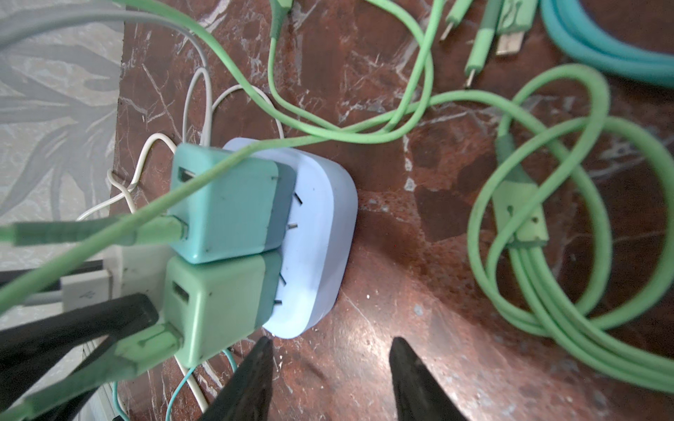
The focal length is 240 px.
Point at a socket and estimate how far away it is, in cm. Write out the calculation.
Position in the image: (320, 237)
Endpoints: (303, 151), (314, 324)
Size in the image = √((314 − 303)² + (324 − 151)²) = 173 px
True size ≈ 8.5 cm
Distance from the camera = focal length × true size ÷ size in the image = 240 × 8.5 ÷ 173 = 11.8 cm
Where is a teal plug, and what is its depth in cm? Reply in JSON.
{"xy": [225, 204], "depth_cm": 9.2}
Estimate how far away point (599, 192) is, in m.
0.08
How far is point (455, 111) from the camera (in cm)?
10.7
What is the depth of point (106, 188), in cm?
44.1
